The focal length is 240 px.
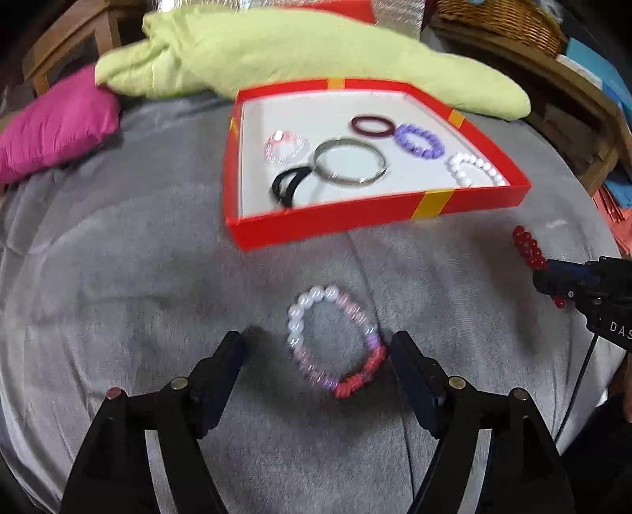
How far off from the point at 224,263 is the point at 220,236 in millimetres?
24

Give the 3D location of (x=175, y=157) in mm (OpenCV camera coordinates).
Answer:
(-161, -131, 223)

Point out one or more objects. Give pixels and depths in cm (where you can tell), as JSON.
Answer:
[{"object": "pink-and-white bead bracelet", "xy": [336, 342]}, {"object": "magenta pillow", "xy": [51, 131]}, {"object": "red bracelet", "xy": [529, 246]}, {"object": "red box", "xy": [355, 212], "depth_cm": 14.5}]

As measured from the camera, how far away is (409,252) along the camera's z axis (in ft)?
0.486

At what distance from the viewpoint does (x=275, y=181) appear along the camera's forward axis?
0.178 m

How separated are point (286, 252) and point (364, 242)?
50 mm

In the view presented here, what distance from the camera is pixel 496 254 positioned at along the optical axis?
0.481ft

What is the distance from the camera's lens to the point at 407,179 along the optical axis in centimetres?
18.3

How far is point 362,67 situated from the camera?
273 mm

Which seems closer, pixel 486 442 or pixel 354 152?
pixel 486 442

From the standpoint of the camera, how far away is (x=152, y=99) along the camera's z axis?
0.275 m

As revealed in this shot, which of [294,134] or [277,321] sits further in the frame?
[294,134]

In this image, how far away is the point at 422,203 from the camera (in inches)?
5.78

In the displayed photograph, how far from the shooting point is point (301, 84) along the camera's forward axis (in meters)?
0.270

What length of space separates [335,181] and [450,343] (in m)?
0.141

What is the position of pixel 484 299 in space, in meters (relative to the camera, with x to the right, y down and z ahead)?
(0.110, 0.018, 0.129)

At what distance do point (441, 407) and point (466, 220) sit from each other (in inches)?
6.04

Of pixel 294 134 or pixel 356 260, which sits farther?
pixel 294 134
